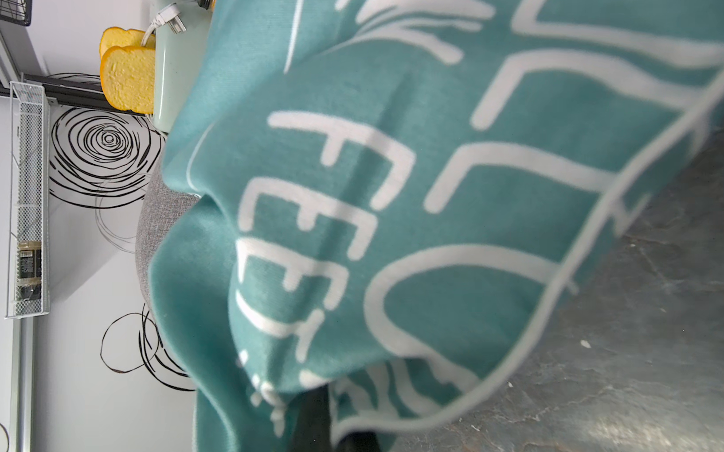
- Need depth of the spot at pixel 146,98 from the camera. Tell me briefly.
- Around 0.507 metres.
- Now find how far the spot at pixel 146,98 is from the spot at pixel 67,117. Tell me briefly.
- Straight line: 0.351 metres.
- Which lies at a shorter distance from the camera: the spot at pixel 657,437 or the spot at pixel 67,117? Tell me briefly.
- I'd say the spot at pixel 657,437.
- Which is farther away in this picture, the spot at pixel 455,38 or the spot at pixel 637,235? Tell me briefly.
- The spot at pixel 637,235 is farther.
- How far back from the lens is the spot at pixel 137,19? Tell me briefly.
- Somewhere near 0.557 metres.
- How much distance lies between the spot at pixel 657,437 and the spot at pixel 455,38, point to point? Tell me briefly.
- Straight line: 0.218 metres.
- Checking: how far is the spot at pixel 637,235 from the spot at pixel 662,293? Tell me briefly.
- Looks like 0.028 metres.
